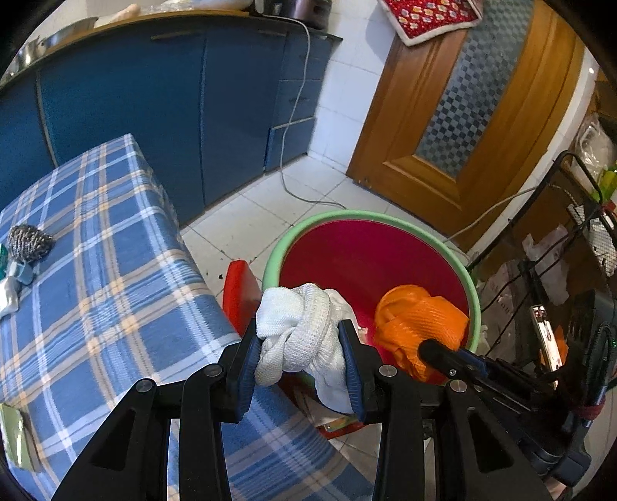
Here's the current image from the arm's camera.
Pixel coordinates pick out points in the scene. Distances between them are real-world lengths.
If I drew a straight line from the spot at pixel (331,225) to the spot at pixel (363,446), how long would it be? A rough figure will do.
68 cm
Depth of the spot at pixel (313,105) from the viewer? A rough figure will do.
109 cm
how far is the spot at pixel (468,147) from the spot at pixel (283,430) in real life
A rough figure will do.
125 cm
